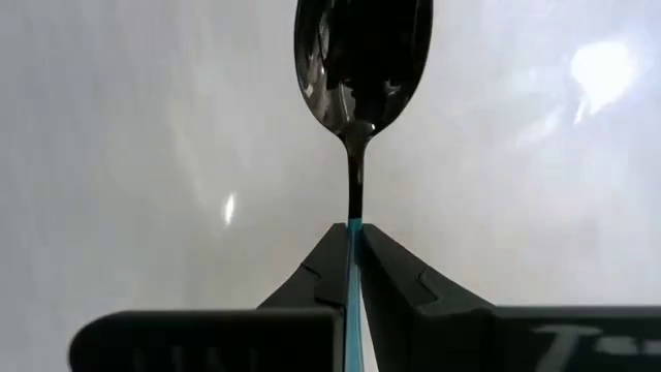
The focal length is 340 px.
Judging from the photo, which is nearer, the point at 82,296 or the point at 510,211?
the point at 82,296

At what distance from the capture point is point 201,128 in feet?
0.515

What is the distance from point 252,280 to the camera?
155mm

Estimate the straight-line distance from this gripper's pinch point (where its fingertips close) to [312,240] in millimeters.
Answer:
54

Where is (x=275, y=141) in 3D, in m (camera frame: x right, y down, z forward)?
(-0.025, -0.021, 0.160)

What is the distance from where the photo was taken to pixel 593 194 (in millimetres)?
177

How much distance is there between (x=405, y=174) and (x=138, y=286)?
0.134 m

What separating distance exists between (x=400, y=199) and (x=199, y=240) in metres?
0.096

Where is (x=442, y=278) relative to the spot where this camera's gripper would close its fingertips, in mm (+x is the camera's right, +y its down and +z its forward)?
(14, 1, -38)

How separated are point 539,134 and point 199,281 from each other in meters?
0.185

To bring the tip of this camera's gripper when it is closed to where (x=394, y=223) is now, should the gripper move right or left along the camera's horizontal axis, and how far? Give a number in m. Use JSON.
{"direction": "right", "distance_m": 0.021}

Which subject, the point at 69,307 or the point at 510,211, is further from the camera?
the point at 510,211

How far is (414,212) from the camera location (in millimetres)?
166

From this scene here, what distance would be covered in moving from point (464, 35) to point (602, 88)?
0.083 m

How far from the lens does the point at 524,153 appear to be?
174 millimetres

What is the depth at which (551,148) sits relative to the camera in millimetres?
176

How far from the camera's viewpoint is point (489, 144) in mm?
172

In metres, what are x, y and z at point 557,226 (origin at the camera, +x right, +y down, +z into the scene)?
(0.119, 0.022, 0.174)

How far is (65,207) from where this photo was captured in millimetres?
148

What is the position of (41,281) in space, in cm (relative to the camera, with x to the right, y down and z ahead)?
(-12.5, 4.3, 14.5)

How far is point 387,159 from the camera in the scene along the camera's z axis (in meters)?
0.166

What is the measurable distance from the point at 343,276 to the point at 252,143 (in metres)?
0.105

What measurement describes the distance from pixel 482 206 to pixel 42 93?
0.215 metres

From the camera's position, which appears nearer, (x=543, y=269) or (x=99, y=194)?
(x=99, y=194)

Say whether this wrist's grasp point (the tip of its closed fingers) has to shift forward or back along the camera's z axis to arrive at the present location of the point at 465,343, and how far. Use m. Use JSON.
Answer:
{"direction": "back", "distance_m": 0.064}
